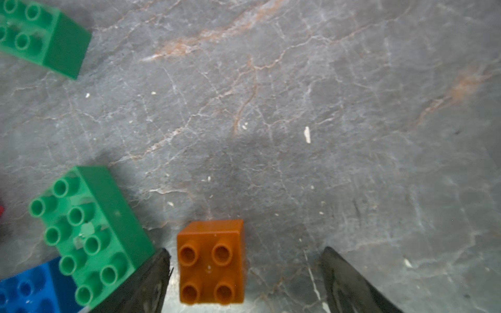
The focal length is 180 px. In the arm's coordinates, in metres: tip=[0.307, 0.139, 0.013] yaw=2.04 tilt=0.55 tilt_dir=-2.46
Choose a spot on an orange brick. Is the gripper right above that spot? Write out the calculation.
Orange brick: pixel (211, 260)
Where the gripper would land: (246, 255)
Offset right in the picture ≈ -0.015 m
Offset up in the picture ≈ 0.003 m
Picture right, in the arm's axes = (cos(yaw), sin(yaw)) = (cos(2.04), sin(2.04)) = (-0.452, 0.892)
Picture up, in the arm's axes = (-sin(yaw), cos(yaw)) = (-0.892, -0.452)
Move = offset right × picture right + offset up × picture up = -0.015 × (-0.452, 0.892) + 0.003 × (-0.892, -0.452) = (0.004, -0.015) m
New position = tip + move = (0.307, 0.139) + (0.004, -0.015) = (0.311, 0.124) m
Distance to move = √(0.004² + (-0.015)²) = 0.016 m
Lined up (within 0.02 m)? 0.016 < 0.02, so yes
